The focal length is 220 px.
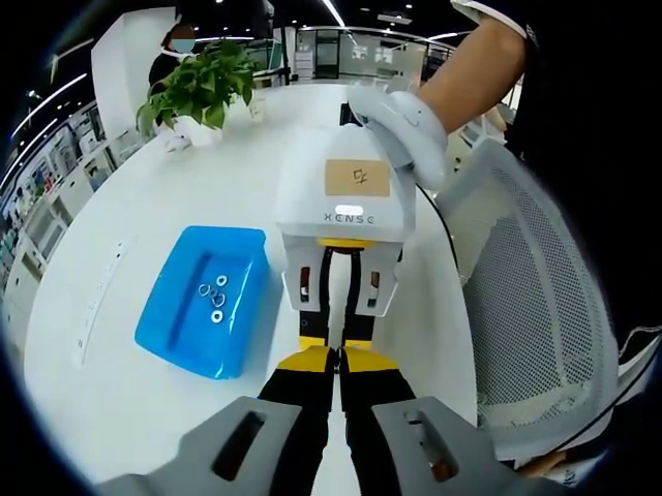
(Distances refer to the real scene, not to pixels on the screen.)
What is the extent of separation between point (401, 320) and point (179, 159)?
0.707 m

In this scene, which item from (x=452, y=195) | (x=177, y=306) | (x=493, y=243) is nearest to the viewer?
(x=177, y=306)

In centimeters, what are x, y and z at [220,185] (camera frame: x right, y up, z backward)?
(-23.6, 13.1, -39.0)

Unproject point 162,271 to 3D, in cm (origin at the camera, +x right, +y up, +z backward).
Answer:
(-20.2, -2.6, -19.5)

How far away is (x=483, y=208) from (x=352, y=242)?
1.039ft

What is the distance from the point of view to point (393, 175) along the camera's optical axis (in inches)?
3.28

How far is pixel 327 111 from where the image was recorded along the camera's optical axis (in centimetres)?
73.6

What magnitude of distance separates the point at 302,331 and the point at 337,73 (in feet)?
22.543

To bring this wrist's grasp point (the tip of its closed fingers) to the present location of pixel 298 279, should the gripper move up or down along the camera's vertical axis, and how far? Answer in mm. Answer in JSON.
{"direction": "up", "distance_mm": 37}

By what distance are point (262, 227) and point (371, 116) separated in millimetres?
267

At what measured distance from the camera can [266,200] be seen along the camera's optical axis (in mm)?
356

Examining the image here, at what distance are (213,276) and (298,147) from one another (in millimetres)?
234

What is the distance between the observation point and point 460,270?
307 millimetres

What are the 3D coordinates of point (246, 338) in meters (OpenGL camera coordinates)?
(-0.094, -0.094, -0.203)

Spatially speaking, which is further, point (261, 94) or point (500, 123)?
point (500, 123)

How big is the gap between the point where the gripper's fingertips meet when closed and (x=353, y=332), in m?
0.044

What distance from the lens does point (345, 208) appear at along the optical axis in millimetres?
81

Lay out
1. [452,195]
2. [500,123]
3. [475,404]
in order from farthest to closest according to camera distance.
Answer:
[500,123] > [452,195] > [475,404]

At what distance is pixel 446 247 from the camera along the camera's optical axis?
301mm

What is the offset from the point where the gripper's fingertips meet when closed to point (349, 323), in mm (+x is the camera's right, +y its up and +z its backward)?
(6, 2, -42)

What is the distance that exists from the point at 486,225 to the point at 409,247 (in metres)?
0.139

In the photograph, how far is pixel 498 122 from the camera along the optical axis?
1.370 metres

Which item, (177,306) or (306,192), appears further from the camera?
(177,306)

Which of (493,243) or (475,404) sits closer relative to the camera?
(475,404)

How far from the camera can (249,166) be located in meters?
0.436

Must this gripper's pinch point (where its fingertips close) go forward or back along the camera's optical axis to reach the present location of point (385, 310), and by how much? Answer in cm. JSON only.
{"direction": "forward", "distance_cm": 4.0}

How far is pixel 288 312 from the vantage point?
23.2cm
